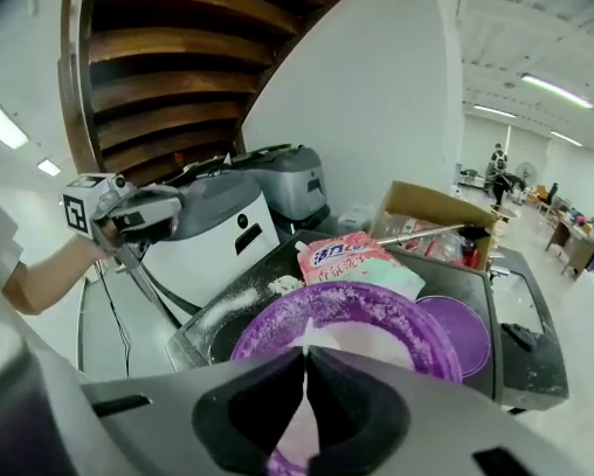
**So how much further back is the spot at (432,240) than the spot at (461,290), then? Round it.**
40 cm.

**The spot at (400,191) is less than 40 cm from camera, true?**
no

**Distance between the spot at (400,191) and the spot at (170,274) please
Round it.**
roughly 99 cm

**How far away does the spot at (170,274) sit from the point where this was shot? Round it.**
Looks like 49 cm.

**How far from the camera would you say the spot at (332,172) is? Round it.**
About 138 cm.

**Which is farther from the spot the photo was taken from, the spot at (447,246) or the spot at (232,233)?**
The spot at (447,246), it's more distant.

